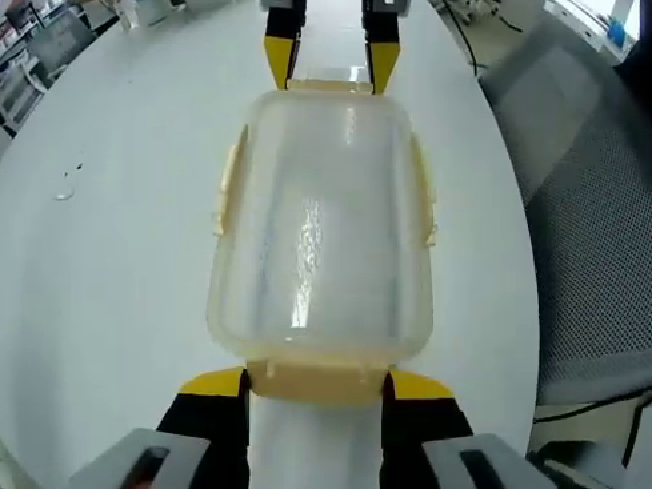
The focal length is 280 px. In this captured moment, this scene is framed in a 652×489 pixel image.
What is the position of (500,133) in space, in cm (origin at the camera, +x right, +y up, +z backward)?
(22.3, 13.9, -28.9)

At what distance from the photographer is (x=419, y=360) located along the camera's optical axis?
199 millimetres

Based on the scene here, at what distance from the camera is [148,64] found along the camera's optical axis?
0.400 m

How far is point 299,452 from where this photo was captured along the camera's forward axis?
0.174 meters

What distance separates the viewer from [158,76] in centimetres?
37.1

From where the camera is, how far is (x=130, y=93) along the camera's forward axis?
14.20 inches

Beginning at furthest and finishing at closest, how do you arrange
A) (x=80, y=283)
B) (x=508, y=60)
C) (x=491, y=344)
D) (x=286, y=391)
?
(x=508, y=60), (x=80, y=283), (x=491, y=344), (x=286, y=391)

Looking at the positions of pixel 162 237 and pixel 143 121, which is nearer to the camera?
pixel 162 237

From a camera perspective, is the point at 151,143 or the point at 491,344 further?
the point at 151,143

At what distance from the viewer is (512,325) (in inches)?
8.03

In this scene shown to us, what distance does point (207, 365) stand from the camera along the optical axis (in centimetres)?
20.1

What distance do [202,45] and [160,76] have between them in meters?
0.105

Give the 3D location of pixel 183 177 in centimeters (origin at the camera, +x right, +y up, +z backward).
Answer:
(-15.4, 7.2, -27.3)

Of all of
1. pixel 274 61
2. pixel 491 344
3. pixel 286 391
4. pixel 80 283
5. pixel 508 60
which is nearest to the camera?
pixel 286 391

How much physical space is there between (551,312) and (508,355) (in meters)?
0.071

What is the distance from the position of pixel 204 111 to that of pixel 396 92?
24.9 centimetres

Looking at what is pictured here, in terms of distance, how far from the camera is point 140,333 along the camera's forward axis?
0.690 ft

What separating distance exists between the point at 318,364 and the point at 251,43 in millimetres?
498

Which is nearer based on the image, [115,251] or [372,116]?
[372,116]

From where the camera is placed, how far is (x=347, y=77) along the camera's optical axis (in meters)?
0.328

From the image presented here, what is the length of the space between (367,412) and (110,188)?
37.5 centimetres

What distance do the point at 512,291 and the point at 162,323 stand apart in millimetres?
318

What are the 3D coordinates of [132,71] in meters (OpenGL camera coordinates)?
(-0.399, 0.358, -0.399)
